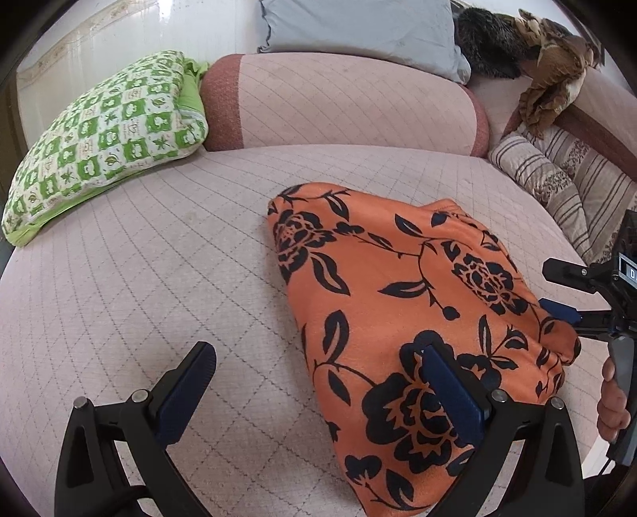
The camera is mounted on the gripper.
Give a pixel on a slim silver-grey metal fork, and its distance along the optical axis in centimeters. I can't spot any slim silver-grey metal fork.
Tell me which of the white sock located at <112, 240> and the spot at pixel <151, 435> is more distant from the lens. I can't tell, because I don't see any white sock.
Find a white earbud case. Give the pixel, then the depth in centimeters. No white earbud case in view, so I can't say.
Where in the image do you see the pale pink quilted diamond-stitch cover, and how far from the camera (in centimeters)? <167, 255>, 22.7 cm
